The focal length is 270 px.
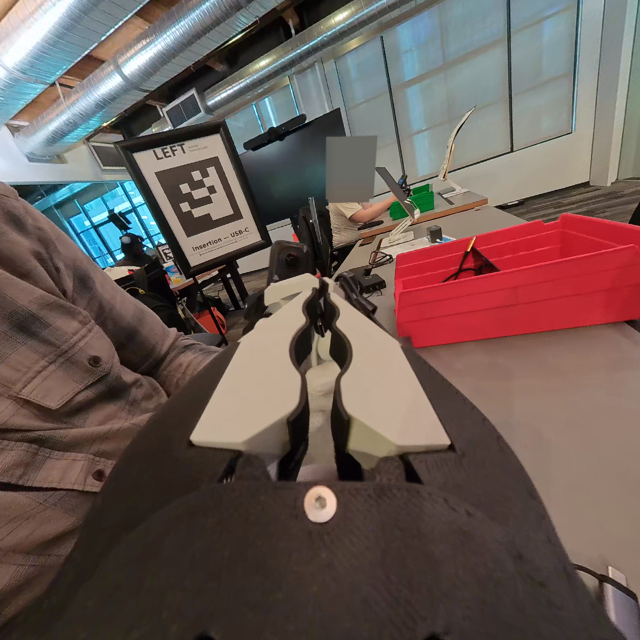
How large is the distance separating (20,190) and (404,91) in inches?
256.80

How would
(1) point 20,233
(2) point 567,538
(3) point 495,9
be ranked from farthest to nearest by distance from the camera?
1. (3) point 495,9
2. (1) point 20,233
3. (2) point 567,538

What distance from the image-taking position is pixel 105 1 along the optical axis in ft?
6.92

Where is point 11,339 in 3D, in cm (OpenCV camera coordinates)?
(-30.3, 1.9, 26.4)

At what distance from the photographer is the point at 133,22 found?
2.92 metres

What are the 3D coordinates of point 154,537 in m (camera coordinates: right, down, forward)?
(-0.028, 0.036, 0.045)

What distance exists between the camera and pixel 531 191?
13.461 feet

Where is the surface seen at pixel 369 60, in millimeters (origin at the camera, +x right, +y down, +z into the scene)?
(732, -3830, 3968)

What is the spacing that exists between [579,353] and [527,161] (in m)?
5.17

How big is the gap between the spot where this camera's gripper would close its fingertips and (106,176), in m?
6.43

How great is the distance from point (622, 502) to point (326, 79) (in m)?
5.39

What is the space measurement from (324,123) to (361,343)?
392.7 cm

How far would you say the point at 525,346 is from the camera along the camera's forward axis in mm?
349

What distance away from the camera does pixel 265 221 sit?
4005mm

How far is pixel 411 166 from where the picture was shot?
14.591 feet

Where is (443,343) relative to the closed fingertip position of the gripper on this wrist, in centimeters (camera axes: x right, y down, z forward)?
(18.3, 5.0, 24.6)

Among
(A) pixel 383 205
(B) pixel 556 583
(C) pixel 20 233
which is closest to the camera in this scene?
(B) pixel 556 583

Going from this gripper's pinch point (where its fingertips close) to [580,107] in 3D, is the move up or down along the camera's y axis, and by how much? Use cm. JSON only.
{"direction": "up", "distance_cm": 282.6}

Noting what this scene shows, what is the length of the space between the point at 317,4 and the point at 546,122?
3.48 m

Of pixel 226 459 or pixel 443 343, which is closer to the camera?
pixel 226 459

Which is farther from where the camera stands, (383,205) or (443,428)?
(383,205)

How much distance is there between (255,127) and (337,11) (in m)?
2.00

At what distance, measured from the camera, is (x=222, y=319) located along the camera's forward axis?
3.02 m

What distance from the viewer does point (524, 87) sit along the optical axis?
3676mm

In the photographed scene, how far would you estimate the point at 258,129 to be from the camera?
470.6 cm

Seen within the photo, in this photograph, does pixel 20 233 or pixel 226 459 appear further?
pixel 20 233

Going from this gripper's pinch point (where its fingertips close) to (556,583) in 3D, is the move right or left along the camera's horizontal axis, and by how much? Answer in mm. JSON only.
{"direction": "right", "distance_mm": 38}
